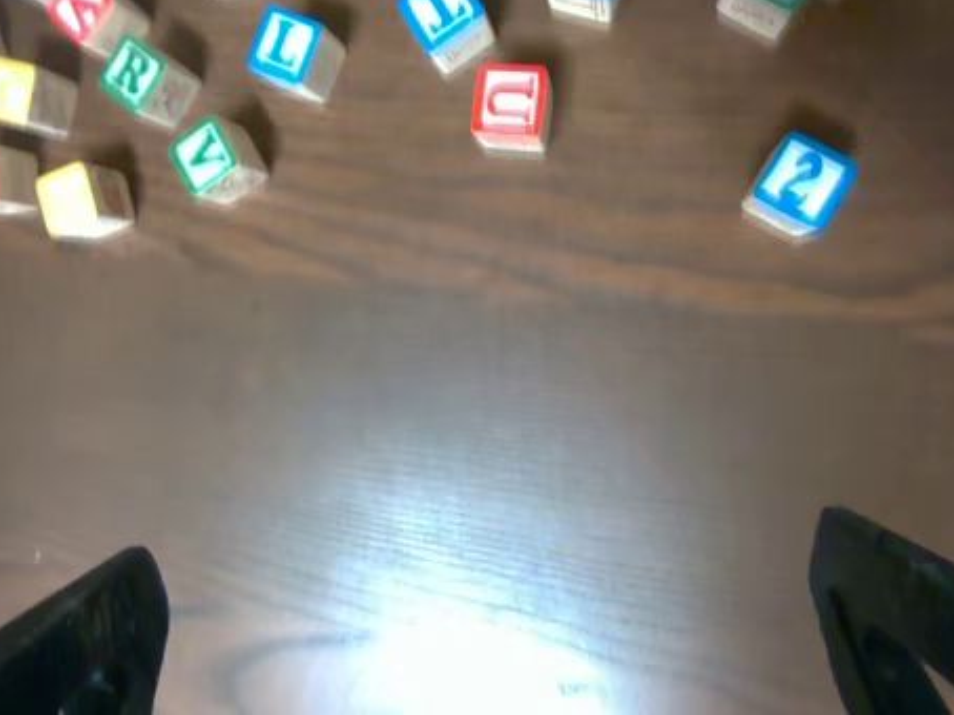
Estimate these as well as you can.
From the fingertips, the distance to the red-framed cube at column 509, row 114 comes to 9in.
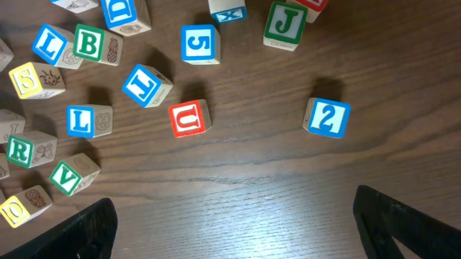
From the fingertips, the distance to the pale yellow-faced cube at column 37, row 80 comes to 10in.
